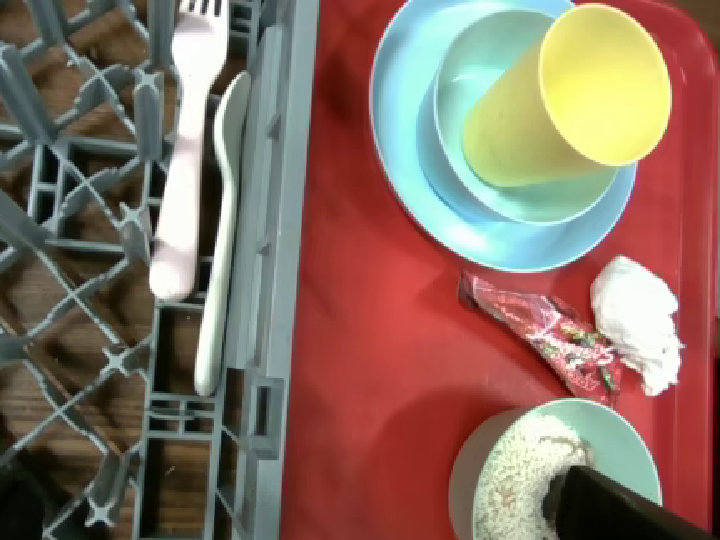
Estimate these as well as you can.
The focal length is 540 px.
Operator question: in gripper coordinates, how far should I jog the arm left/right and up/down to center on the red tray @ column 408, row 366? right: 63 mm, down: 101 mm
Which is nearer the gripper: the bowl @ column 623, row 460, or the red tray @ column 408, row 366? the red tray
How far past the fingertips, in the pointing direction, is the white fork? 213 mm
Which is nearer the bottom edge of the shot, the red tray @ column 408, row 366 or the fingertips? the fingertips
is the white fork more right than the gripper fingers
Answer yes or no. no
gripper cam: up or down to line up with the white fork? up
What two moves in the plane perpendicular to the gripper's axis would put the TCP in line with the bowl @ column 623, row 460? right: 187 mm, down: 147 mm
